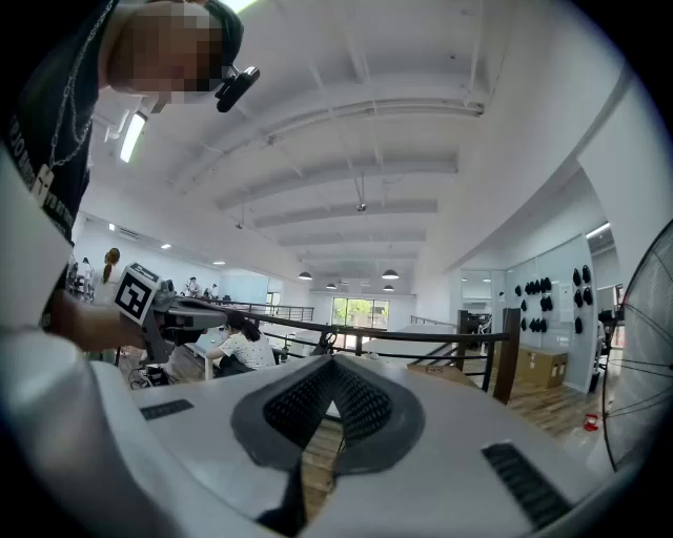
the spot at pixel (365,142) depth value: 207.2 cm
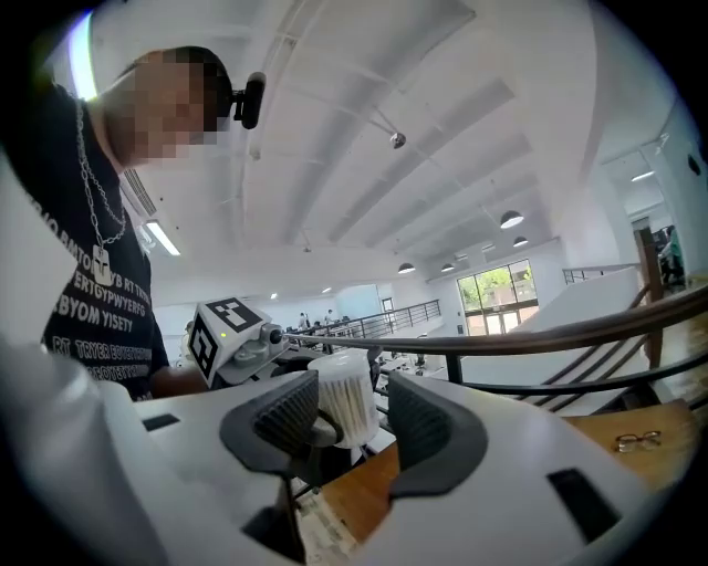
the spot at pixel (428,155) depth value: 240.7 cm
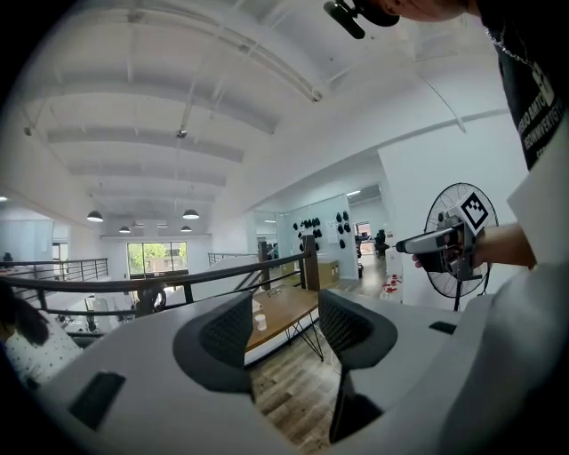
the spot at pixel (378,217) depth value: 601.8 cm
